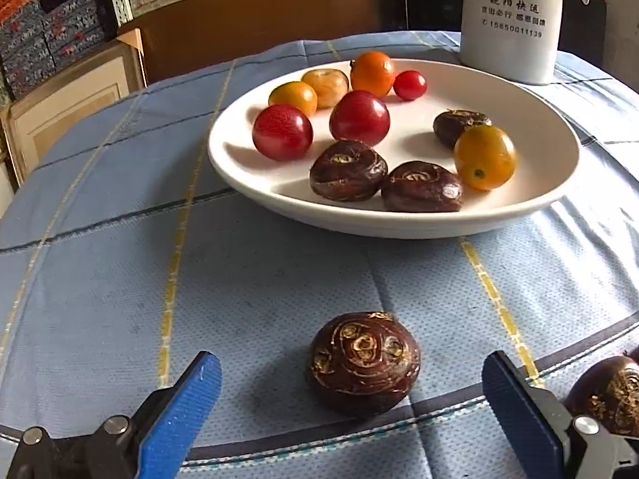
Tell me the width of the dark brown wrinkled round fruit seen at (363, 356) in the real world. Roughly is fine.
I'd say 4 centimetres.
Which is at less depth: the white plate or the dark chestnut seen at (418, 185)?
The dark chestnut is closer.
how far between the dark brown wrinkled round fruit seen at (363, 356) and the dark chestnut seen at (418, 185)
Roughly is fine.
About 9 centimetres.
